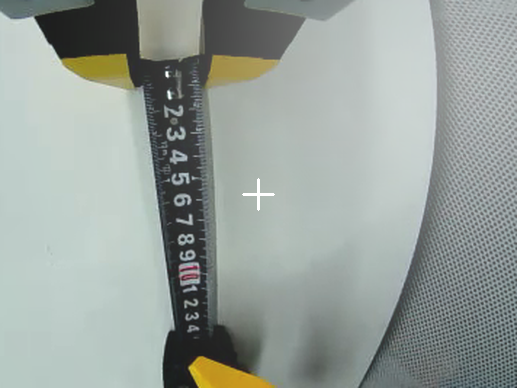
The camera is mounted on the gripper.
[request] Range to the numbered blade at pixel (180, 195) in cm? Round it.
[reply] 13 centimetres
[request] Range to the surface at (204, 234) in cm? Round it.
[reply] 14 centimetres
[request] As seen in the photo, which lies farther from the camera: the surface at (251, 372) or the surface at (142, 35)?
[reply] the surface at (251, 372)
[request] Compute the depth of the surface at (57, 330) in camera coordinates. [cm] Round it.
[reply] 15 centimetres
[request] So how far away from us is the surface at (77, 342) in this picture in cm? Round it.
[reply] 15 centimetres
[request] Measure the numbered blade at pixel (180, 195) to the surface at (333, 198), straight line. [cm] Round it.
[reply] 9 centimetres
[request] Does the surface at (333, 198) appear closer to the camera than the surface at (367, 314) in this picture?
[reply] yes
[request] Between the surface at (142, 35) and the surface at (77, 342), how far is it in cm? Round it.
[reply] 18 centimetres
